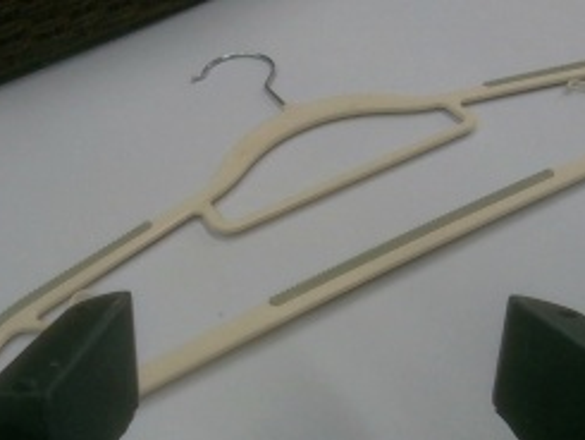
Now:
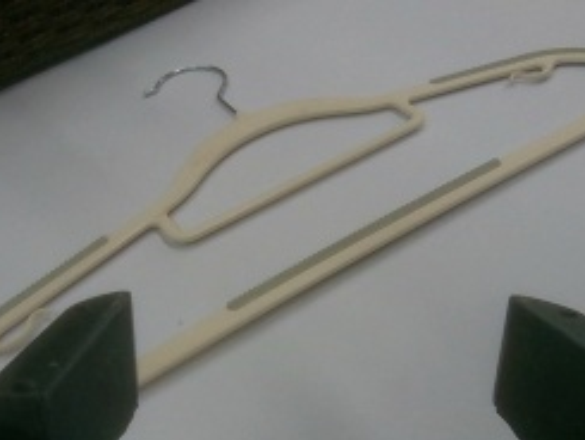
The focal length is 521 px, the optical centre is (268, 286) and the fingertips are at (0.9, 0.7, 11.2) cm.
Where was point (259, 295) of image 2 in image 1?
[303, 291]
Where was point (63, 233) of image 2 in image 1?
[107, 215]
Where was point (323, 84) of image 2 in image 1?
[373, 80]
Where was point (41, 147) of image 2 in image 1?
[88, 126]
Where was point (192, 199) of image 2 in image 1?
[236, 190]
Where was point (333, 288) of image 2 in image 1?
[377, 289]
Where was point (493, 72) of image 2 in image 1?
[549, 79]
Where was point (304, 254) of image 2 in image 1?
[349, 254]
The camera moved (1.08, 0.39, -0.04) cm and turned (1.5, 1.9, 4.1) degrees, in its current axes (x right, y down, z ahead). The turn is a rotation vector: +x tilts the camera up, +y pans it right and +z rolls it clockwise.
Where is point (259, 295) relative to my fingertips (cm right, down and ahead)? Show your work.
In image 1: (303, 291)
Lens distortion: small
With the camera's turn undone = (303, 291) rotated by (-1.5, -1.9, -4.1) degrees = (286, 303)
Shift in x = 286 - 259 = 27 px
Pixels from centre = 286 - 268 = 18 px
Depth = (focal length * move right - pixels from centre * move ahead) / shift = (521 * 1.08 - 18 * (-0.04)) / 27 = (562.68 - (-0.72)) / 27 = 563.4 / 27 = 20.9 cm
Right of the camera = (x - centre x) * depth / focal length = (259 - 268) * 20.9 / 521 = -0.4 cm
Down from the camera = (y - centre y) * depth / focal length = (295 - 286) * 20.9 / 521 = 0.4 cm
From the fingertips = (right, down, depth) - fingertips = (-0.4, 0.4, 20.9) - (0.9, 0.7, 11.2) = (-1.3, -0.3, 9.7) cm
Between the fingers? no
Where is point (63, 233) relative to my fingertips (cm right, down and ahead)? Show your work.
In image 1: (107, 215)
Lens distortion: small
With the camera's turn undone = (107, 215) rotated by (-1.5, -1.9, -4.1) degrees = (84, 241)
Shift in x = 84 - 63 = 21 px
Pixels from centre = 84 - 268 = -184 px
Depth = (focal length * move right - pixels from centre * move ahead) / shift = (521 * 1.08 - (-184) * (-0.04)) / 21 = (562.68 - 7.36) / 21 = 555.32 / 21 = 26.4 cm
Right of the camera = (x - centre x) * depth / focal length = (63 - 268) * 26.4 / 521 = -10.4 cm
Down from the camera = (y - centre y) * depth / focal length = (233 - 286) * 26.4 / 521 = -2.7 cm
From the fingertips = (right, down, depth) - fingertips = (-10.4, -2.7, 26.4) - (0.9, 0.7, 11.2) = (-11.3, -3.4, 15.2) cm
Between the fingers? no
